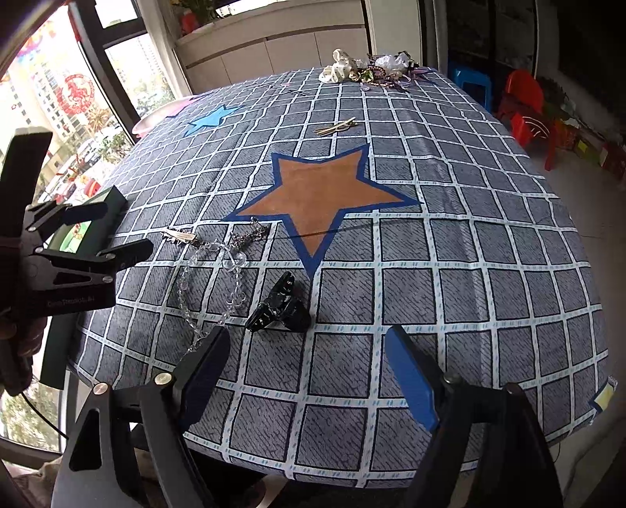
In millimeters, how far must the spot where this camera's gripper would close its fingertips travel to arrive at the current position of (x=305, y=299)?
25

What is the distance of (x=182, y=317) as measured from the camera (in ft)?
0.520

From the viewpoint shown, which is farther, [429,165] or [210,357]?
[429,165]

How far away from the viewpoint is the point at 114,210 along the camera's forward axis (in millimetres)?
257

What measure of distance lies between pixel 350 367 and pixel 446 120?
331 millimetres

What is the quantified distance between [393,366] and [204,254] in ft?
0.529

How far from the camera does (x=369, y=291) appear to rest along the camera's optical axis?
14.3cm

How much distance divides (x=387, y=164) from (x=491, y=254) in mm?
121

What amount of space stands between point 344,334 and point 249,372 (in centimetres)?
6.1

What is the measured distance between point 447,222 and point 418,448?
15.4 cm

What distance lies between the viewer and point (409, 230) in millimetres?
161

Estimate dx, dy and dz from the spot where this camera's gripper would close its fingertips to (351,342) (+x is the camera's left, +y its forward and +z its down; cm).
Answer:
(-2.4, 0.2, 0.6)

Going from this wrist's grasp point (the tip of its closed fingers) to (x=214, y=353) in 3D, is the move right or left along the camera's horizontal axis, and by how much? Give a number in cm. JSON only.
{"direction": "left", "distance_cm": 3.9}

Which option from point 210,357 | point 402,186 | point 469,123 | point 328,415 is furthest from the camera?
point 469,123

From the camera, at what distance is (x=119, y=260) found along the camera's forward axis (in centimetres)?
13.5

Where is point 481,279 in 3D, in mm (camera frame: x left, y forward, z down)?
(-117, 130, 9)

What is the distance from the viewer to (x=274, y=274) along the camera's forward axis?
0.163 metres

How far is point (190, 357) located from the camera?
81 mm

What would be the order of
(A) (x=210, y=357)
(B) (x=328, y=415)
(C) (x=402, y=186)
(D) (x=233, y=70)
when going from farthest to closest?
(D) (x=233, y=70), (C) (x=402, y=186), (B) (x=328, y=415), (A) (x=210, y=357)

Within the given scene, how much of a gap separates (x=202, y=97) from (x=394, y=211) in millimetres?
692

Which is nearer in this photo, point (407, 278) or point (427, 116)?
point (407, 278)

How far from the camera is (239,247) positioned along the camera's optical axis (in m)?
0.178

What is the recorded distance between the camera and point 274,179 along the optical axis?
21.8 centimetres

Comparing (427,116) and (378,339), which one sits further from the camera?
(427,116)

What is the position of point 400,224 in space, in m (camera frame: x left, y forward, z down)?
(-0.068, 0.165, -0.031)

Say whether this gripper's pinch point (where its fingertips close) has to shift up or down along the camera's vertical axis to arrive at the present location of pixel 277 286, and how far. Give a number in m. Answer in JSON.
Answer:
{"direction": "up", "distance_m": 0.025}

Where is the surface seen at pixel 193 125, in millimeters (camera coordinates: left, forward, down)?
(225, 379, -281)
